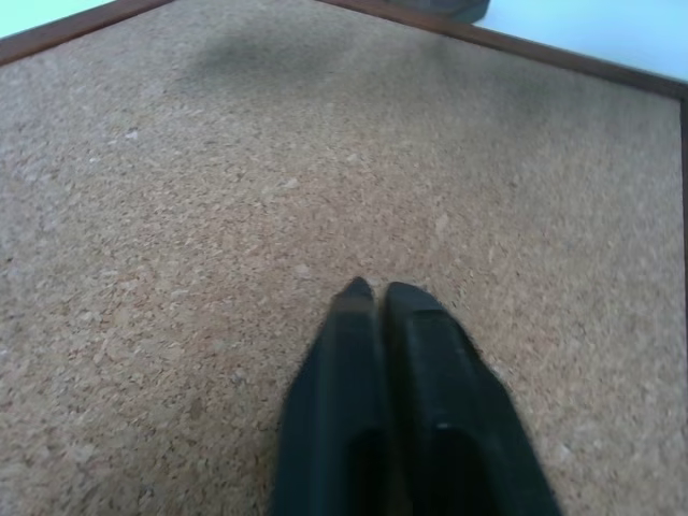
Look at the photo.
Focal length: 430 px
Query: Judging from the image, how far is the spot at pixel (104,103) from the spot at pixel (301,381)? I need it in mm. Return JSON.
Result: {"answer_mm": 143}
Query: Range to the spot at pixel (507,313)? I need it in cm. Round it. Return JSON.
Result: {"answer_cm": 11}
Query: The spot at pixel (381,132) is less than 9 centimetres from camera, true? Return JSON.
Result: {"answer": false}
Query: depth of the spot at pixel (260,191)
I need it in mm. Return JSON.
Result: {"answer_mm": 132}
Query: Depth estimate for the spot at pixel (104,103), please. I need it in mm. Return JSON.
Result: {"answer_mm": 158}
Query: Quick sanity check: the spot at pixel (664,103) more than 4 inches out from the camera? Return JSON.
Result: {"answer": true}
